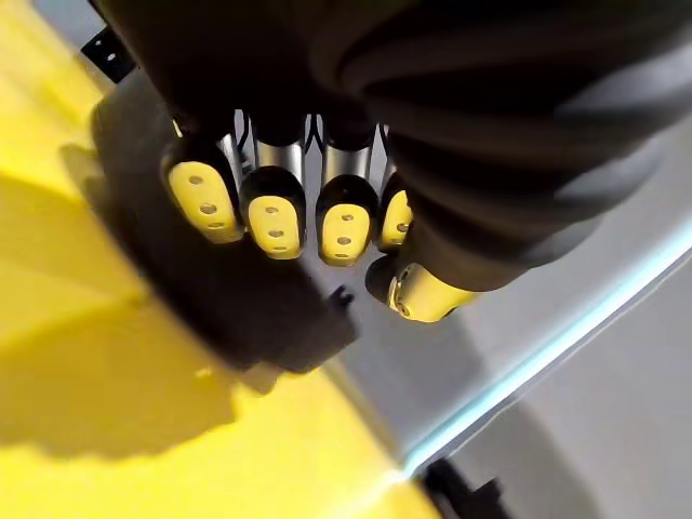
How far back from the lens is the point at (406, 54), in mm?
Approximately 49mm.
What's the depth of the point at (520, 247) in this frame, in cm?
That's 6.9cm.
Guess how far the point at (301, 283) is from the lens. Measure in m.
That's 0.175m.
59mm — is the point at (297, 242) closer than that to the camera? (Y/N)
N
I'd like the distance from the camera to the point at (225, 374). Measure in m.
Its depth is about 0.172m.
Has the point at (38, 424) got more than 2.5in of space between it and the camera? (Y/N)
Y
